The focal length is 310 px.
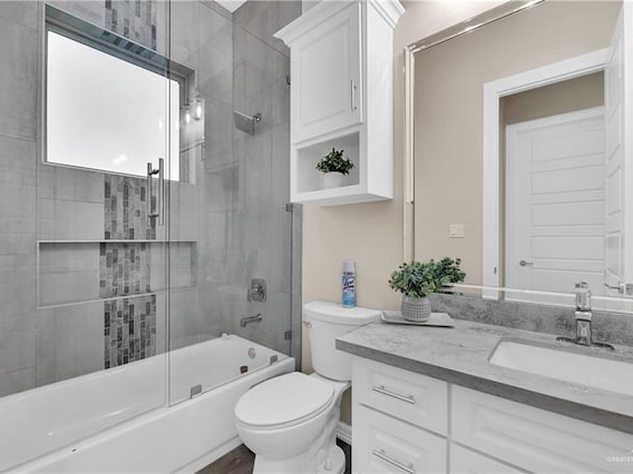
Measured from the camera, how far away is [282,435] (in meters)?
1.21

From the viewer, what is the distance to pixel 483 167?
130 centimetres

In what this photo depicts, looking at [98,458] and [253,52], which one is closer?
[98,458]

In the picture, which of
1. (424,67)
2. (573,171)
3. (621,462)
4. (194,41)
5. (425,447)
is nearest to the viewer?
(621,462)

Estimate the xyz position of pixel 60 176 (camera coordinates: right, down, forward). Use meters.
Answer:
(-1.41, -0.33, 1.70)

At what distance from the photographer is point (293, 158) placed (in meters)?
1.66

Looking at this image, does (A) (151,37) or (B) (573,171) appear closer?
(B) (573,171)

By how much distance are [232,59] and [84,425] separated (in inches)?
87.0

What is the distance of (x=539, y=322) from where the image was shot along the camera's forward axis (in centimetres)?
114

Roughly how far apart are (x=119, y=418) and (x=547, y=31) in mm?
2614

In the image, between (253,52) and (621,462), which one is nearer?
(621,462)

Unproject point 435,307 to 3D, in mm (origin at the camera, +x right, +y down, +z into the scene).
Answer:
(525, 313, 1385)

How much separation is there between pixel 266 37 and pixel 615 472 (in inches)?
98.1

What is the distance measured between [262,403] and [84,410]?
40.9 inches

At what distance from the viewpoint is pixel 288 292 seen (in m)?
2.04

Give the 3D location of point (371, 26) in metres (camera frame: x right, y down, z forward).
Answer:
(0.25, -0.96, 1.41)

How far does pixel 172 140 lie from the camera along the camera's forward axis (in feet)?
5.80

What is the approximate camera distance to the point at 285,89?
6.60 ft

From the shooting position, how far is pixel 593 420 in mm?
648

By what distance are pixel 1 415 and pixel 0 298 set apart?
530 mm

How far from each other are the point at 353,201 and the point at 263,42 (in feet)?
4.22

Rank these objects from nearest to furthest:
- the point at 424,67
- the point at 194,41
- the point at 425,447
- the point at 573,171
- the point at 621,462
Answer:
the point at 621,462 → the point at 425,447 → the point at 573,171 → the point at 424,67 → the point at 194,41

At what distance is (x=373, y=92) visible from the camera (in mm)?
1436
